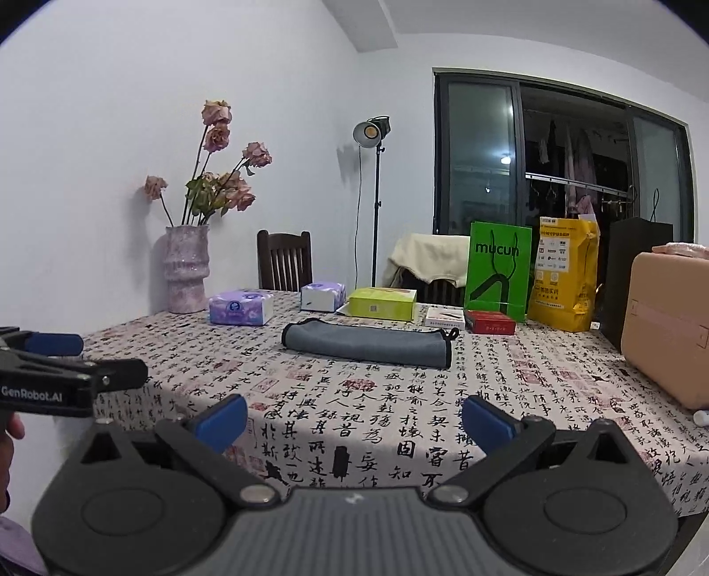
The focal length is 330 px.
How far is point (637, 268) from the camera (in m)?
0.489
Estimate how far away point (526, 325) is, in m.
0.837
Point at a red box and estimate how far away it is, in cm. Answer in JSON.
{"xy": [481, 322], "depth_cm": 74.2}
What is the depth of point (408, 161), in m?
2.213
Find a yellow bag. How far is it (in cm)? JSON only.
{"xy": [567, 253], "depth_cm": 76.0}
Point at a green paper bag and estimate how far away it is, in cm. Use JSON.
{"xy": [500, 248], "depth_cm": 84.5}
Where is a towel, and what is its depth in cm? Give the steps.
Location: (429, 257)
Edges: (425, 282), (426, 234)
Span in pixels = sqrt((426 - 425)^2 + (282 - 234)^2) = 48 px
True span: about 26.7 cm
Depth = focal length * true span / span in pixels = 330 * 26.7 / 48 = 183.6 cm
